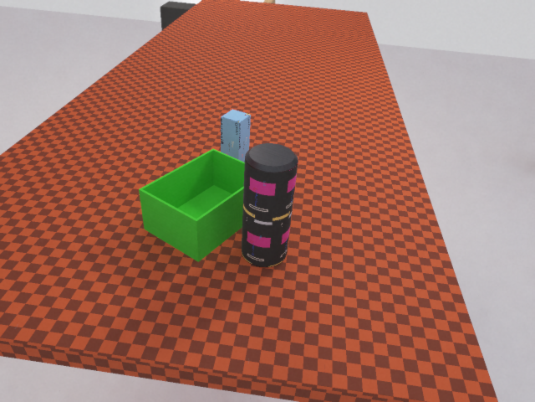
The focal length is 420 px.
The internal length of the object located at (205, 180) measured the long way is 0.122 m.
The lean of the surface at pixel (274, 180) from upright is 0 degrees.
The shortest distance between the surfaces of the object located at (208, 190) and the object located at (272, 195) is 0.023 m.
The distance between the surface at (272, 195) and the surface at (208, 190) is 0.194 m.
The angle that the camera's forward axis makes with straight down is 54 degrees.
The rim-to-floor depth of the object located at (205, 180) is 0.057 m.
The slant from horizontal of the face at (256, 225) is 90 degrees.
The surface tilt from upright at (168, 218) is 0 degrees.
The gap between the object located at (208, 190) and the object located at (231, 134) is 0.059 m.
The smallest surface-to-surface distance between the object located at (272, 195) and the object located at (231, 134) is 0.164 m.
